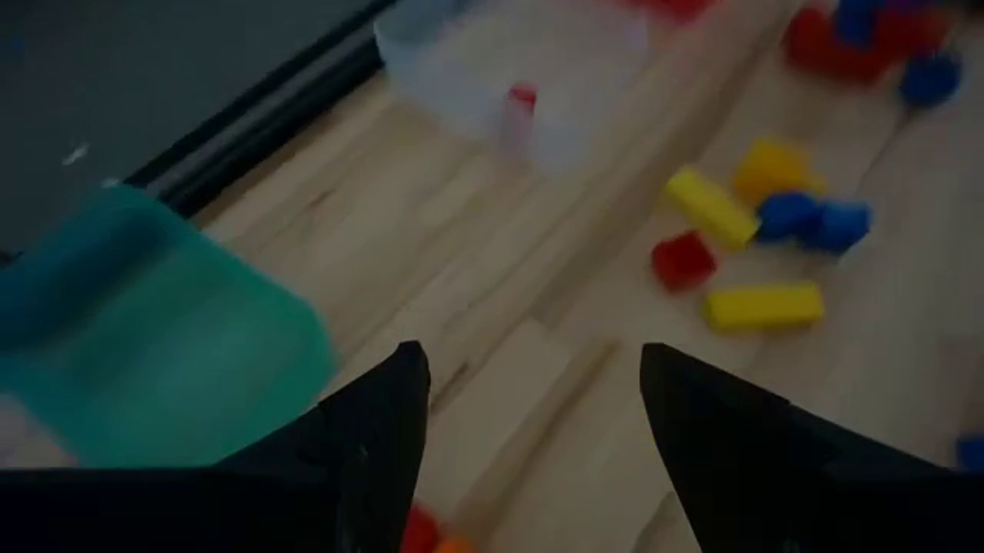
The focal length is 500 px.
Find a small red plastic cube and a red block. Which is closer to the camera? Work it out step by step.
Small red plastic cube: pixel (684, 266), depth ≈ 33.6 cm
Red block: pixel (818, 52), depth ≈ 43.2 cm
Compare the depths: 33.6 < 43.2
Closer to the camera: small red plastic cube
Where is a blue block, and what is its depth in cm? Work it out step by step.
Pixel: (787, 209)
Opposite edges: (787, 192), (787, 237)
Apparent size = 237 - 192 = 45 px
True size ≈ 3.2 cm
Distance = focal length × true size / apparent size = 500 × 3.2 / 45 = 35.6 cm
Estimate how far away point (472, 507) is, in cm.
29.4
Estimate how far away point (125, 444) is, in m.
0.310
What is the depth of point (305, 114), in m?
0.414
